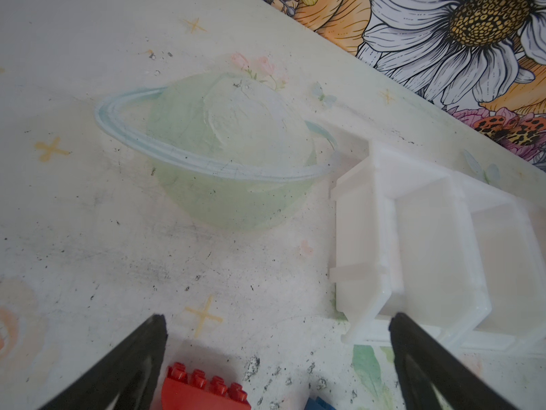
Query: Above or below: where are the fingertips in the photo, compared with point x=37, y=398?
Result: Above
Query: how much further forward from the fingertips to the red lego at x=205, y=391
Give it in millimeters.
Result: Around 23 millimeters
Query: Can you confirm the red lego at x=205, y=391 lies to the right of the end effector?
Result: No
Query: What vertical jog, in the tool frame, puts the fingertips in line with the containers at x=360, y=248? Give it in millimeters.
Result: 48 millimeters down
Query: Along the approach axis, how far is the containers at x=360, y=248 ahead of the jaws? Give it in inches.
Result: Around 4.3 inches
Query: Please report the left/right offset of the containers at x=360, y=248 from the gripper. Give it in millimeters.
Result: 75 millimeters to the right
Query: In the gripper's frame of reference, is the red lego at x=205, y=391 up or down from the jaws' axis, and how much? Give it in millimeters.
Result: 93 millimeters down
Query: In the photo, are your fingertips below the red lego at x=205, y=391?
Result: No
